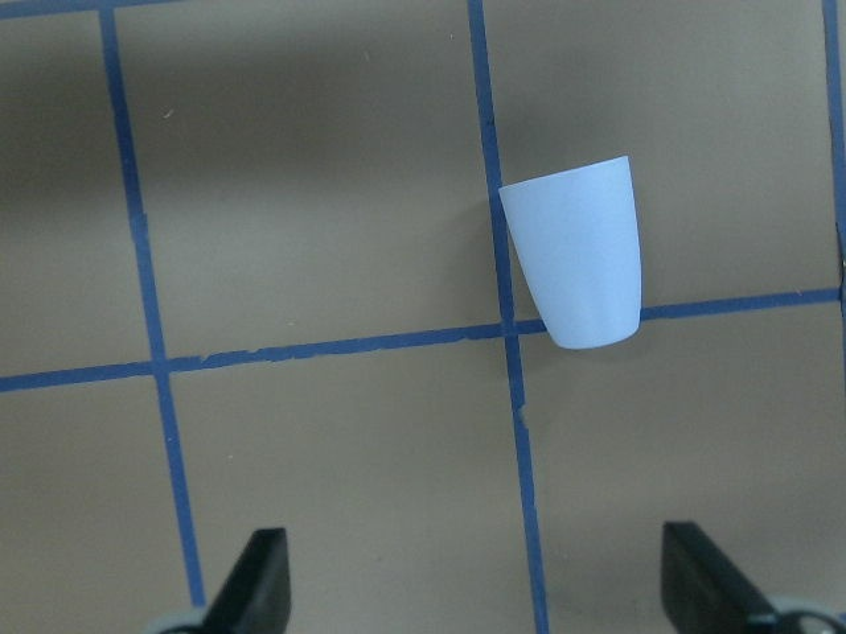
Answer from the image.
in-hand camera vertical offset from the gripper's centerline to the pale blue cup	up by 9.4 centimeters
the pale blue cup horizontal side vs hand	right
